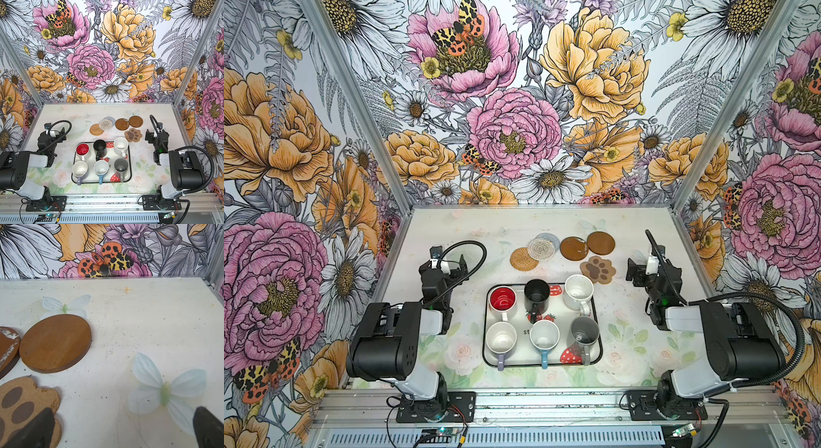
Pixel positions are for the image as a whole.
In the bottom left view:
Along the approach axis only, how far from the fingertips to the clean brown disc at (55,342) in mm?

146

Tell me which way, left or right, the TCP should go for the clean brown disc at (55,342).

left

